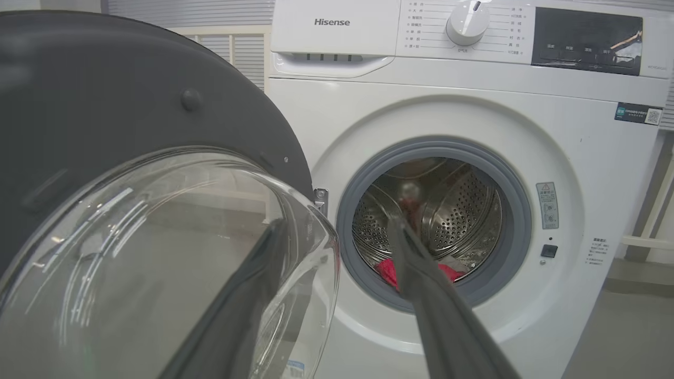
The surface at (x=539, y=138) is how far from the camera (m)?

0.385 meters

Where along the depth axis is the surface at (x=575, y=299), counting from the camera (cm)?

42.7 centimeters

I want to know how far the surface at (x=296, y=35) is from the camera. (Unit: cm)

40.9 centimeters

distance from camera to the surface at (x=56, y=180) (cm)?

13.1 centimeters

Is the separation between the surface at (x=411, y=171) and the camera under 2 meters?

Yes

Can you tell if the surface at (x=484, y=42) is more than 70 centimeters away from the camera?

No

